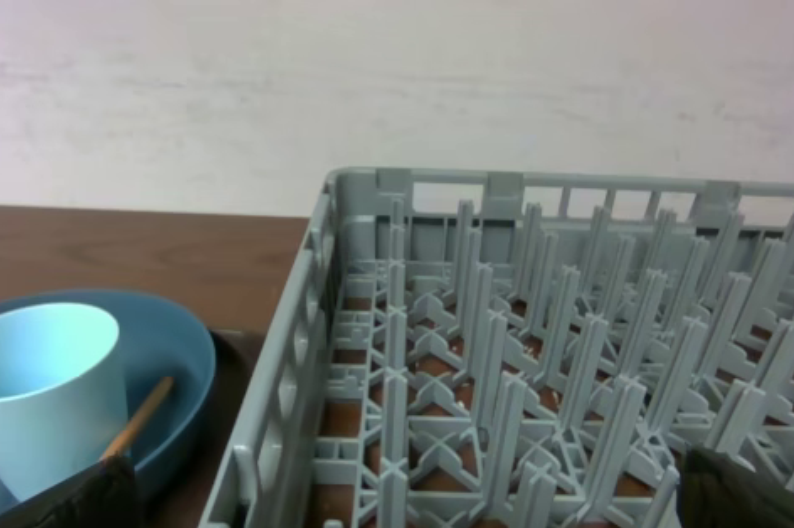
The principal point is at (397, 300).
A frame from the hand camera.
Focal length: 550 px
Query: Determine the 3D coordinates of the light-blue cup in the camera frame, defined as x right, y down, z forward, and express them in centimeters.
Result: (-19.3, 4.1, 28.2)
